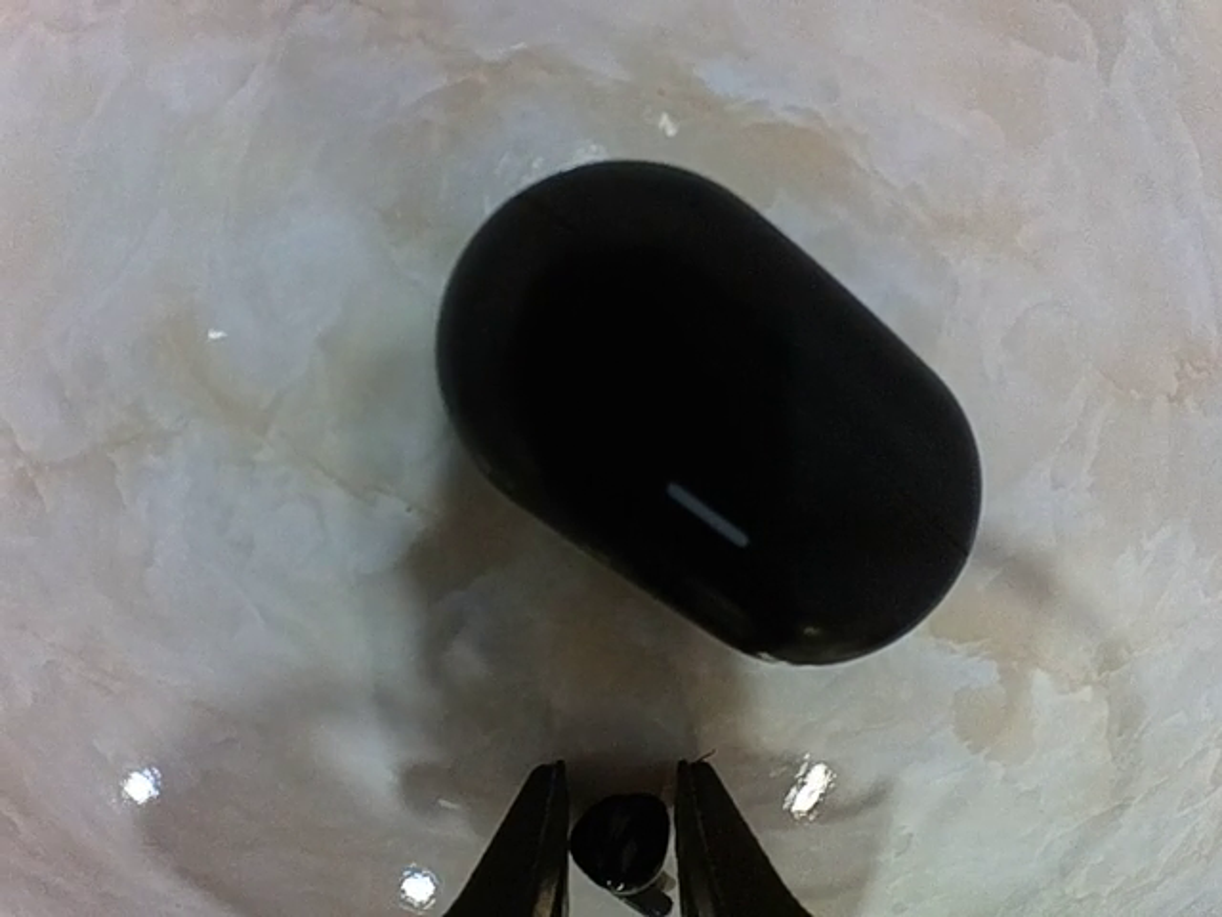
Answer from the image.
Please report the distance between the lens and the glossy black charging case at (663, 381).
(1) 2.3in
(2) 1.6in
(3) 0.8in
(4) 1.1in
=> 1
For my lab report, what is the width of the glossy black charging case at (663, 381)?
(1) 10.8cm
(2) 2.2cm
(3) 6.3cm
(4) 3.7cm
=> 4
